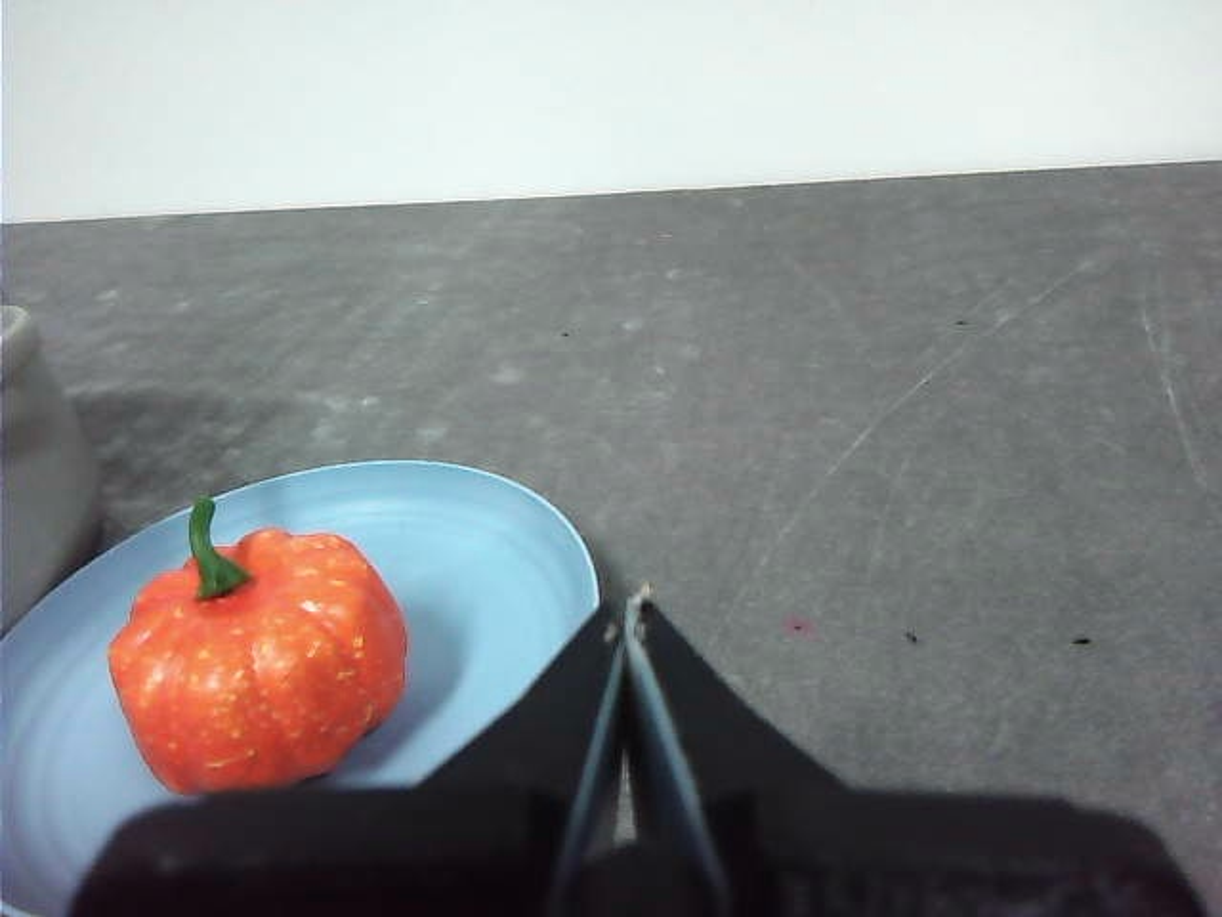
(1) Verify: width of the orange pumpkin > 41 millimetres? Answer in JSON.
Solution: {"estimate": true}
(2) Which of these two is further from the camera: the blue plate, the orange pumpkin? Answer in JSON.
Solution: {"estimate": "blue plate"}
